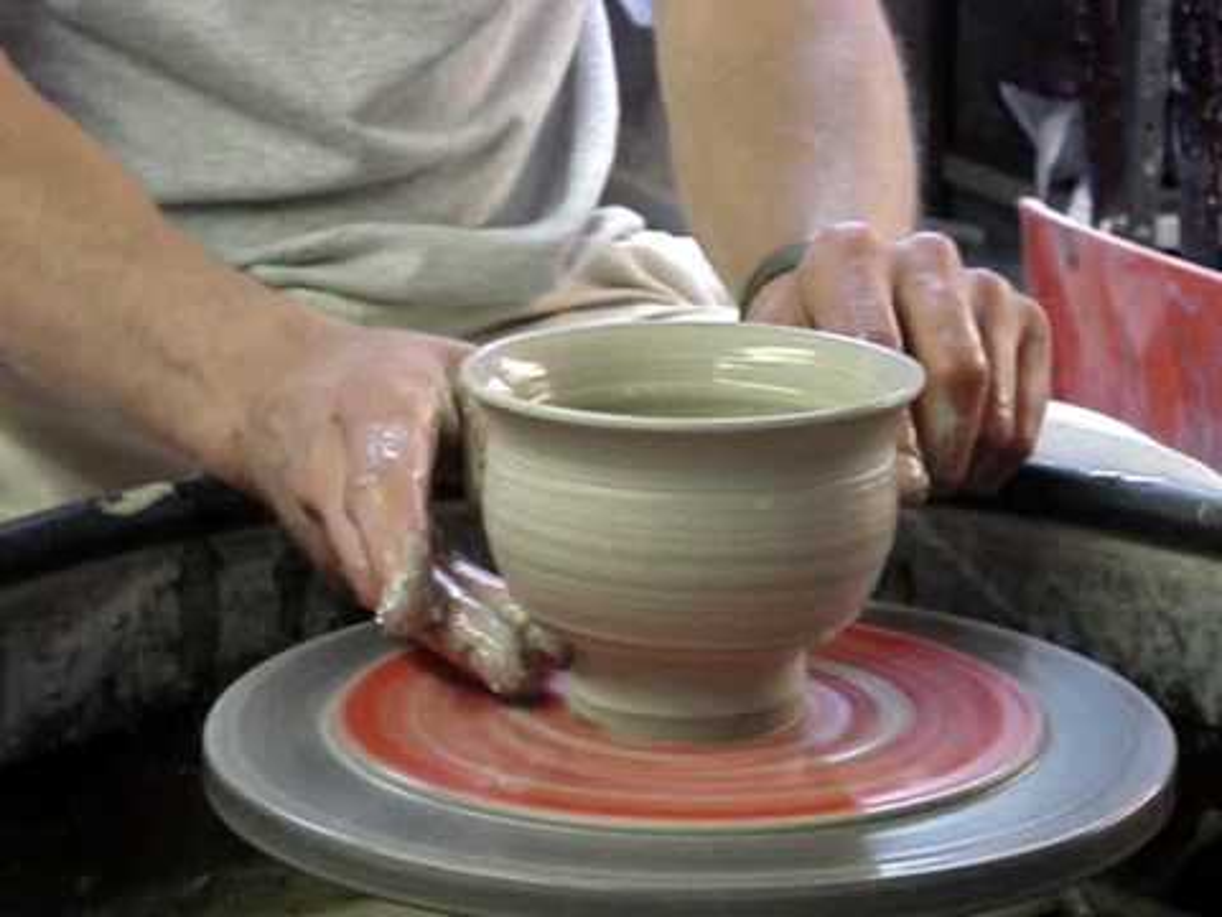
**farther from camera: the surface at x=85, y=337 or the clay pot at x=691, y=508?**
the surface at x=85, y=337

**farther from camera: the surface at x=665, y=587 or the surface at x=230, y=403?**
the surface at x=230, y=403

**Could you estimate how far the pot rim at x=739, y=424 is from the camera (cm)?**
around 111.9 centimeters

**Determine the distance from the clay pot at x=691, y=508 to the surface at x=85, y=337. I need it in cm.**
around 38.0 centimeters

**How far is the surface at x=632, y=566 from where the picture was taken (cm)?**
around 114.5 centimeters

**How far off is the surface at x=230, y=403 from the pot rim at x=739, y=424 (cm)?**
around 30.5 centimeters

